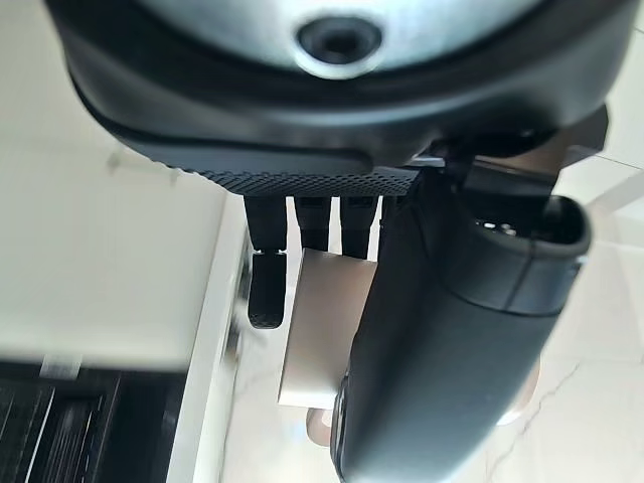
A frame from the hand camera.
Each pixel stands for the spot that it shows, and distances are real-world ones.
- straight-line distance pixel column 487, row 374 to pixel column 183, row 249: 621 mm
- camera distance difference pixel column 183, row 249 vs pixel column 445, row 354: 525 mm
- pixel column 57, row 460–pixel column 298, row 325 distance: 586 mm
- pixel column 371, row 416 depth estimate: 81 mm
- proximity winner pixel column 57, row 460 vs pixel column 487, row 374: pixel column 487, row 374
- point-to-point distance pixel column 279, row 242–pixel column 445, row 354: 102 mm
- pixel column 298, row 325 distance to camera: 135 mm
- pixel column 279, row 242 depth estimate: 150 mm
